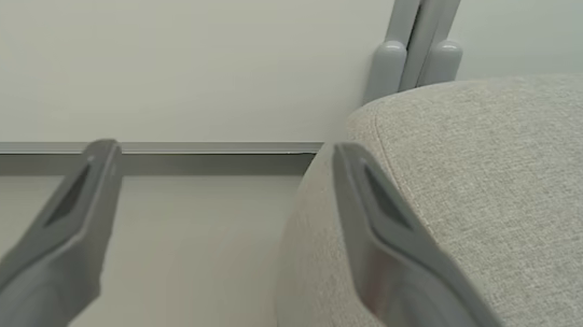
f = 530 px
The distance from the camera to point x=464, y=221 is 28.7 cm.
Point x=296, y=58 is at a depth of 64.0 cm.
Going straight from point x=296, y=58 to point x=537, y=292 covers 43.9 cm.
Seen from the camera, point x=206, y=253 lies further off than point x=473, y=169 by about 35.3 cm.
As for point x=417, y=4 and point x=537, y=292, the farther away is point x=417, y=4.
Point x=469, y=166 lies at roughly 31.3 cm from the camera.
distance from point x=417, y=4 to point x=469, y=166 is roughly 36.5 cm
The Euclidean distance from point x=473, y=169 to point x=464, y=221 measures 3.6 cm.
